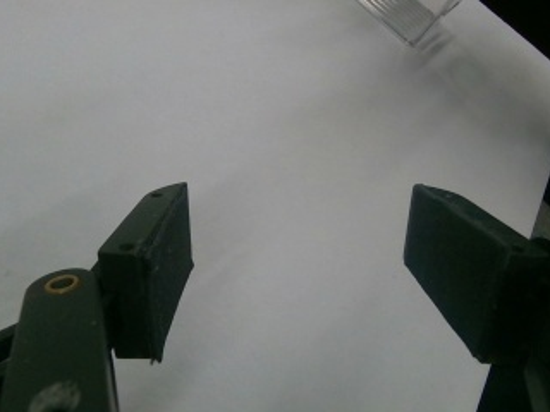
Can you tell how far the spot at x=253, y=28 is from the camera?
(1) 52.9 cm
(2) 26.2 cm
2
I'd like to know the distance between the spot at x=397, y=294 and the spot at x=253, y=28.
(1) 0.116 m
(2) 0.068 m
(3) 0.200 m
3
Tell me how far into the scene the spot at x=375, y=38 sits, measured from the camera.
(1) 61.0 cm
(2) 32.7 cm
2
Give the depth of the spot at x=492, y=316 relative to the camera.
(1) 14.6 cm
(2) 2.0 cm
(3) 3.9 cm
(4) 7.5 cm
4
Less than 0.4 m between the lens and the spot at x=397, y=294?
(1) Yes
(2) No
1
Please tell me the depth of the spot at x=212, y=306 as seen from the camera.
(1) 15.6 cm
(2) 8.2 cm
1
